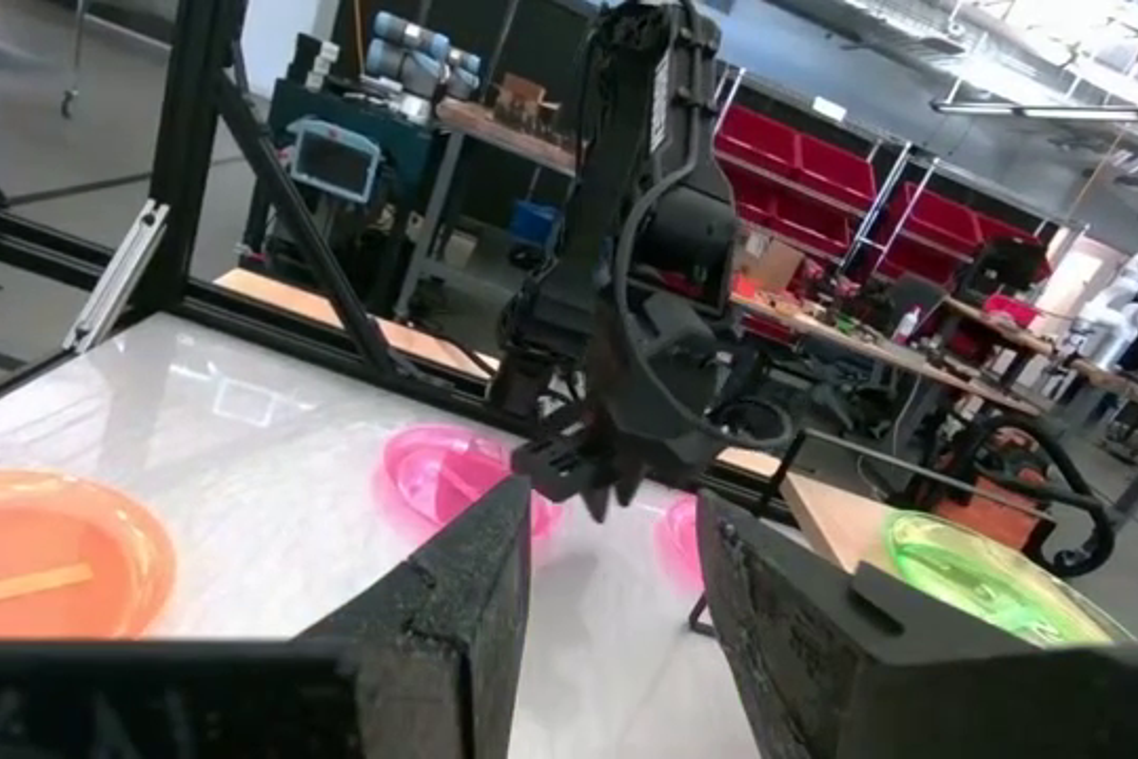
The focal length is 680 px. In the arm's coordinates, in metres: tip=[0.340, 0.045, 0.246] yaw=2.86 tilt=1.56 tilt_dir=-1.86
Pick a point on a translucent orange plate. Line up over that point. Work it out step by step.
Translucent orange plate: at (9, 555)
Going straight down, the gripper lands: below the image
Error right in the image ≈ -0.215 m
Error up in the image ≈ 0.194 m
Image right, in the arm's axes = (cos(yaw), sin(yaw)) = (cos(2.86), sin(2.86)) = (-0.961, 0.278)
Image up, in the arm's axes = (-sin(yaw), cos(yaw)) = (-0.278, -0.961)
Move = error right * image right + error up * image up = -0.215 * (-0.961, 0.278) + 0.194 * (-0.278, -0.961) = (0.153, -0.246) m
Target = tip + move = (0.340, 0.045) + (0.153, -0.246) = (0.493, -0.201) m
Distance to move = sqrt(0.153^2 + (-0.246)^2) = 0.290 m
Lined up to begin with (within 0.02 m)? 0.290 >= 0.02, so no
